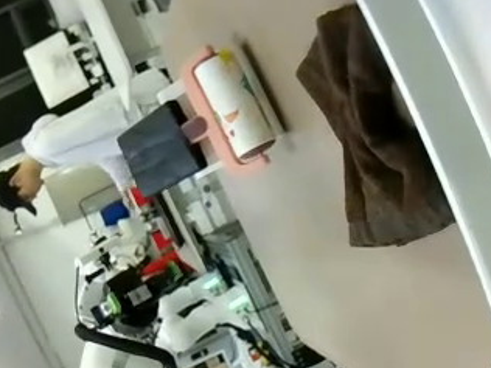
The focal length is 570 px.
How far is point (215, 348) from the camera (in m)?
2.982
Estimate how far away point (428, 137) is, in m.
0.281
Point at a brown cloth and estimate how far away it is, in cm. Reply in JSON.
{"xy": [395, 197], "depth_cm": 34.4}
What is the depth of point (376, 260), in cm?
49.9
